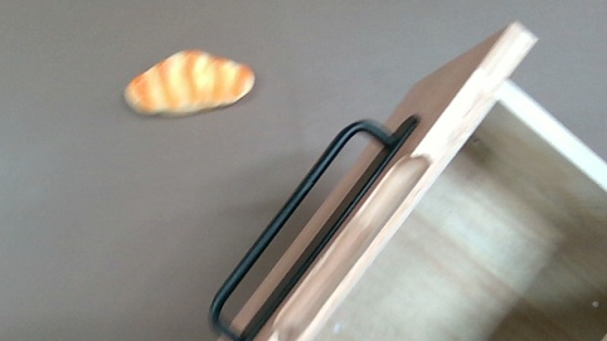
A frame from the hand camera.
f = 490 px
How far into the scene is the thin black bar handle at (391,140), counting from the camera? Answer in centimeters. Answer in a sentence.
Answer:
Relative to the camera, the thin black bar handle at (391,140) sits at a depth of 28.3 cm.
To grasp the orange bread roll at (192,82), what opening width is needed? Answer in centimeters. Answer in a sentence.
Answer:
In reality, the orange bread roll at (192,82) is 6.3 cm wide.
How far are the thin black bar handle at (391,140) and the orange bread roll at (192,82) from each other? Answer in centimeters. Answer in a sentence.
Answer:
Taking depth into account, the thin black bar handle at (391,140) and the orange bread roll at (192,82) are 29.5 cm apart.
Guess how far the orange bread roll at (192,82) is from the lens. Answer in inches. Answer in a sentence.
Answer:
The distance between the lens and the orange bread roll at (192,82) is 20.3 in.
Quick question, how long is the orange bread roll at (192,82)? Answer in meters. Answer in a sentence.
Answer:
The longest measurement of the orange bread roll at (192,82) is around 0.135 m.
